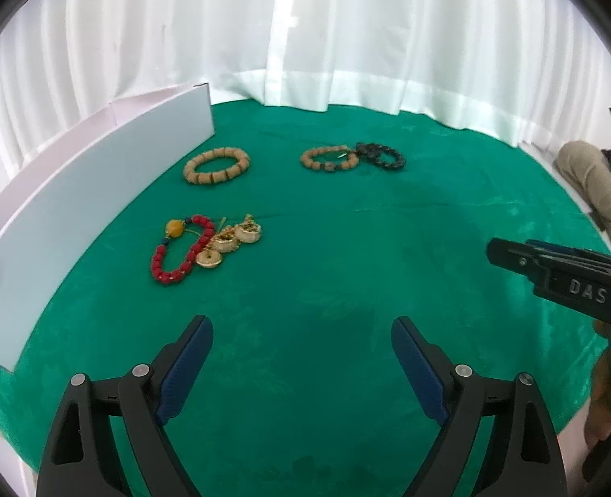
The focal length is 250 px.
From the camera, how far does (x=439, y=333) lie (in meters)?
0.157

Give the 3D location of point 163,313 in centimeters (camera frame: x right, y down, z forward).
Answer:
(-11.0, 5.0, 16.5)

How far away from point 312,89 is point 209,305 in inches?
18.64

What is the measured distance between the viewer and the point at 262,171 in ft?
0.983

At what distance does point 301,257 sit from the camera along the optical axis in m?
0.206

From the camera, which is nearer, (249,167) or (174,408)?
(174,408)

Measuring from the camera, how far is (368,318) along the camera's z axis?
0.168 metres

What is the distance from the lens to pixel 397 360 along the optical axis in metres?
0.146

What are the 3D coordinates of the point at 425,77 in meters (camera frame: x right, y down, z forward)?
(0.300, -0.428, 0.456)

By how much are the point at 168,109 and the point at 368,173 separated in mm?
289

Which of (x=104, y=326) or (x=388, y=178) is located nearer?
(x=104, y=326)

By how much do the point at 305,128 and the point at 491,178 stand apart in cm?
33.9

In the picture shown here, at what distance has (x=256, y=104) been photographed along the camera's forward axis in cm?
50.3

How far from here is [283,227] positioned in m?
0.231

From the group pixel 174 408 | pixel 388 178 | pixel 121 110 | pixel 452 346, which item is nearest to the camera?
pixel 174 408

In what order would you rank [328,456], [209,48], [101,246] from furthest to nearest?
[209,48] > [101,246] > [328,456]

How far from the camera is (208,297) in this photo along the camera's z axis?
0.177 metres

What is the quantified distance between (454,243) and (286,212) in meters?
0.177

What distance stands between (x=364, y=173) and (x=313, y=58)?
1.038 feet

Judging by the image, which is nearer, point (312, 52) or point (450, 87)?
point (312, 52)

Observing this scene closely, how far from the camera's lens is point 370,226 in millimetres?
234

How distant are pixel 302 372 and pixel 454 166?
0.383 meters

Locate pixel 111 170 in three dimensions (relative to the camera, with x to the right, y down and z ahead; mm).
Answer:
(-228, -93, 216)
